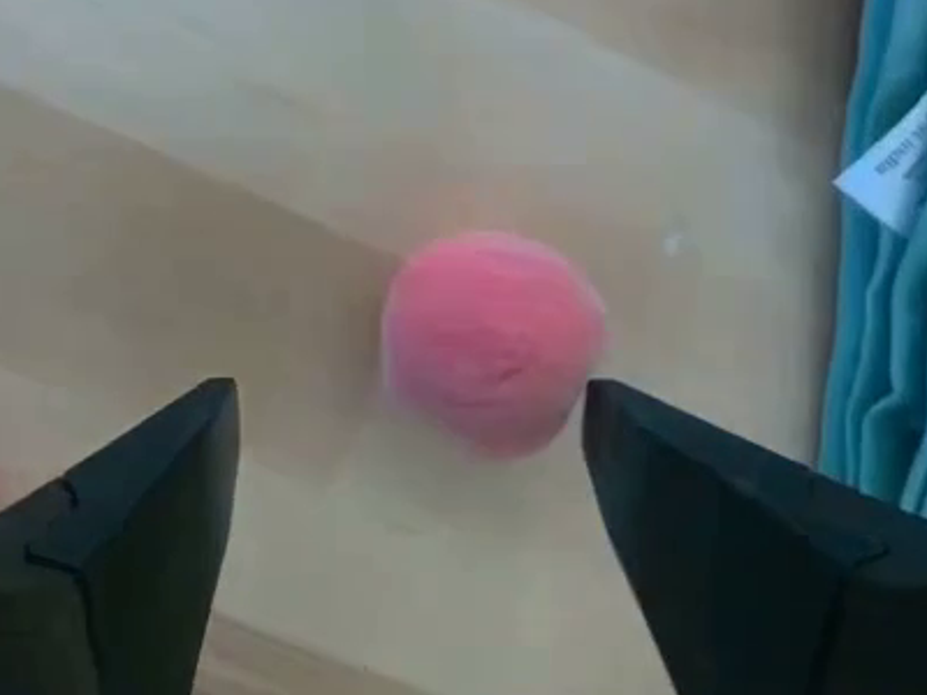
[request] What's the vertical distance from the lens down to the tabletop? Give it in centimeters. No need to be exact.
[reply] About 12 cm
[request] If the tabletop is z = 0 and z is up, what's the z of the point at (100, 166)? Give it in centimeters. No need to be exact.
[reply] About 0 cm
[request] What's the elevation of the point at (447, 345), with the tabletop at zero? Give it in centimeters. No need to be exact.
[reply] About 2 cm
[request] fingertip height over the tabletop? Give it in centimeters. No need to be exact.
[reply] About 2 cm
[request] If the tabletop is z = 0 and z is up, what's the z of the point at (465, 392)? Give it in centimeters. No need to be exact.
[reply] About 2 cm
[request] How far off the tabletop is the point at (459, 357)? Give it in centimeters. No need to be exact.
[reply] About 2 cm
